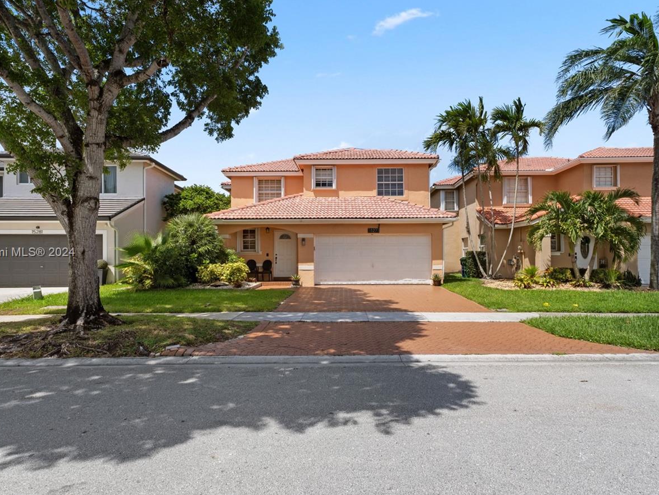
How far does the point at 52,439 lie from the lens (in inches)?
161

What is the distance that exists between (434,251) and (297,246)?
6094mm

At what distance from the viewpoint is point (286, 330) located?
30.5 ft

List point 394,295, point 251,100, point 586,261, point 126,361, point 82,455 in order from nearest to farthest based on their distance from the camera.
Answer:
point 82,455 → point 126,361 → point 251,100 → point 394,295 → point 586,261

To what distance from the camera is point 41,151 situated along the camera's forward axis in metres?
8.66

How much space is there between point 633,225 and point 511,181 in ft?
24.6

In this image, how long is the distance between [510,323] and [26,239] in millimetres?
18982

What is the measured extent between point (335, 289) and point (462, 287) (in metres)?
4.98

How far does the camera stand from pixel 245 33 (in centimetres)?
865

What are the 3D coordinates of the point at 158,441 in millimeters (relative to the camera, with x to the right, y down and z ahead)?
(-1549, 1770, 4016)

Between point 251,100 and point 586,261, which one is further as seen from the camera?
point 586,261

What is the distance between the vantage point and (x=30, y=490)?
3.24m

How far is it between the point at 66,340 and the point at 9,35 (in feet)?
20.7

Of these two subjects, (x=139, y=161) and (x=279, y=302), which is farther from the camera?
(x=139, y=161)

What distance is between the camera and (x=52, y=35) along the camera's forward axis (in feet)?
28.3

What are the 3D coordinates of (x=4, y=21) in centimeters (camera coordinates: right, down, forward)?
(-590, -410, 825)

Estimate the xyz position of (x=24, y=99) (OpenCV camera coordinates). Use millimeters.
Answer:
(-5564, -2687, 8246)

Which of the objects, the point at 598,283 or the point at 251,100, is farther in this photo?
the point at 598,283

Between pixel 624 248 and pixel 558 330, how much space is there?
30.0 feet

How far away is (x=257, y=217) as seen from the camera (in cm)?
1850

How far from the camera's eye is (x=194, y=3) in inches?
329

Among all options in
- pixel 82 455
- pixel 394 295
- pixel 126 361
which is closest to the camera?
pixel 82 455

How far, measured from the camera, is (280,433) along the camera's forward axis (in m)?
4.17
